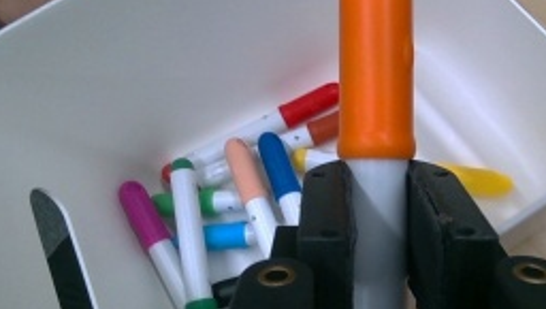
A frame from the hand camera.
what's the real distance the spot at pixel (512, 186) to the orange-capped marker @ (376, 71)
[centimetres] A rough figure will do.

Somewhere around 21cm.

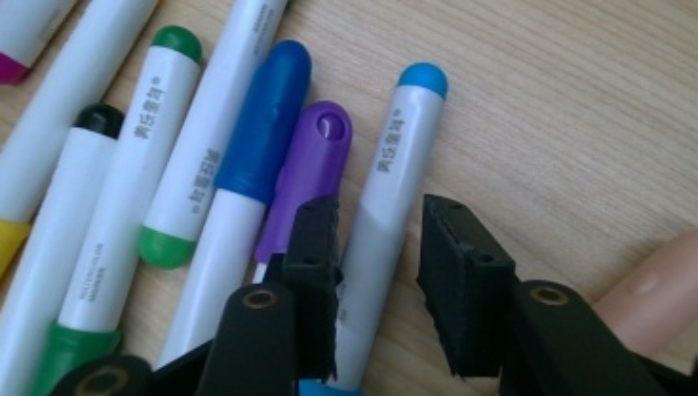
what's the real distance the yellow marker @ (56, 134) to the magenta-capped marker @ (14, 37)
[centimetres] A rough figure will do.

Somewhere around 3cm.

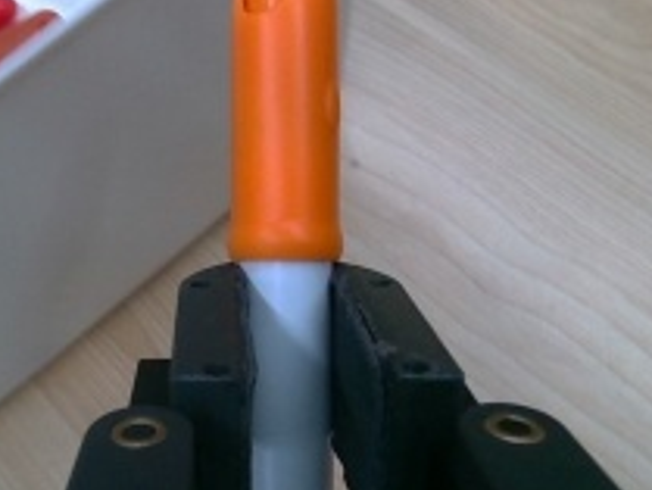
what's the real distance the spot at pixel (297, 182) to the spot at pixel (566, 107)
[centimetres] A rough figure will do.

Somewhere around 22cm.

